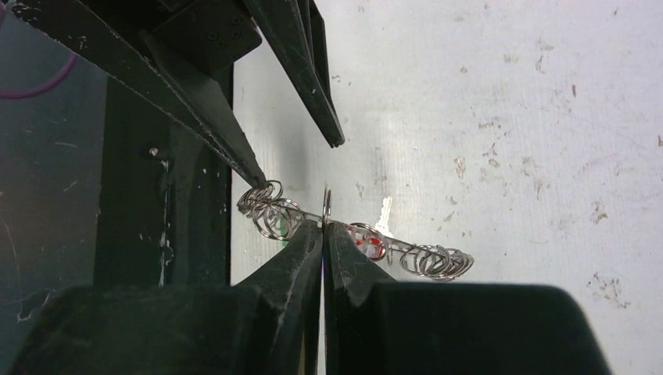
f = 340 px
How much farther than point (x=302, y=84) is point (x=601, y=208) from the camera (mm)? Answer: About 163 mm.
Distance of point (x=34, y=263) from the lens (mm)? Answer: About 337 mm.
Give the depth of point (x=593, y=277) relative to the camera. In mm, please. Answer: About 306 mm.
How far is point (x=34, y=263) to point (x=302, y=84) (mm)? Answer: About 361 mm.
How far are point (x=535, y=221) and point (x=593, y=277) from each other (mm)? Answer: About 70 mm.
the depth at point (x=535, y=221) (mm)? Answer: About 317 mm.
